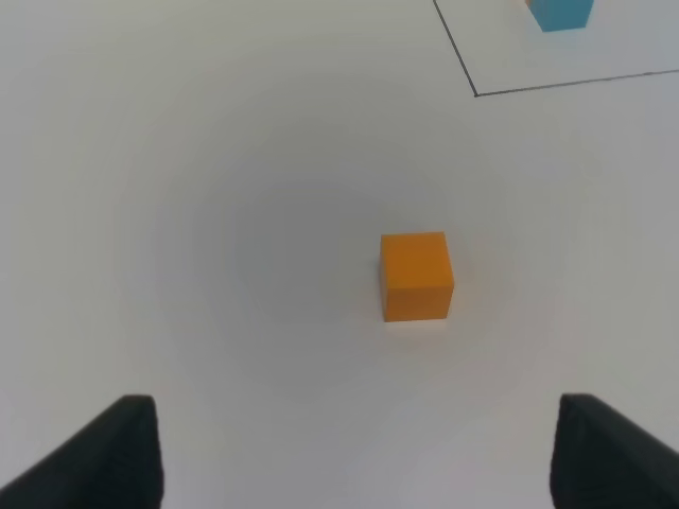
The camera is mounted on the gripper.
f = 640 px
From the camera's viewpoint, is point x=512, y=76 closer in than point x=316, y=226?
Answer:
No
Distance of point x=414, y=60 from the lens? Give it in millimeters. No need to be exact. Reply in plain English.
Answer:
Along the camera's viewing axis, point x=414, y=60 is 554mm out.
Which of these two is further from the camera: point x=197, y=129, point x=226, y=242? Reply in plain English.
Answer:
Between point x=197, y=129 and point x=226, y=242, the one lying at greater depth is point x=197, y=129.
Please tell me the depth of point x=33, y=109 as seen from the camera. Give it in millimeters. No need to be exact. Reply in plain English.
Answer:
Point x=33, y=109 has a depth from the camera of 534mm.
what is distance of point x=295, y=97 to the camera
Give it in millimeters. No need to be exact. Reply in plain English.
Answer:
Relative to the camera, point x=295, y=97 sits at a depth of 532mm.
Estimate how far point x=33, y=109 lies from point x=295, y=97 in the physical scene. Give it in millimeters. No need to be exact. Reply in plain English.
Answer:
The 3D distance between point x=295, y=97 and point x=33, y=109 comes to 215mm.
